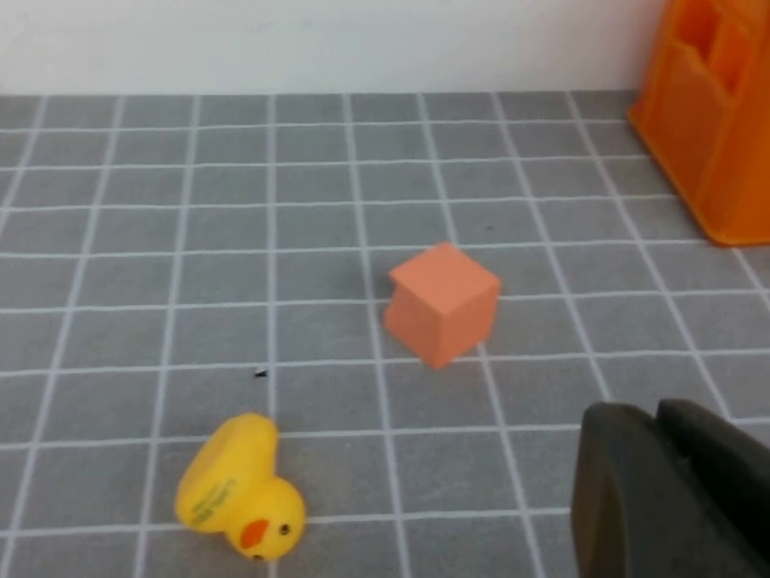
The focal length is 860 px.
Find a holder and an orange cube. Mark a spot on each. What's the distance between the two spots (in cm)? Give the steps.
Holder: at (722, 81), depth ≈ 45.8 cm
Orange cube: at (441, 303), depth ≈ 38.6 cm
Offset in the image plane ≈ 19.5 cm
Depth offset = 45.8 − 38.6 = 7.2 cm
Total distance = √(offset in the image plane² + depth offset²) = √(19.5² + 7.2²) = 20.8 cm
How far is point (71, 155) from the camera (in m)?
0.54
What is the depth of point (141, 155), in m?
0.54
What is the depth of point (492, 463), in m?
0.37
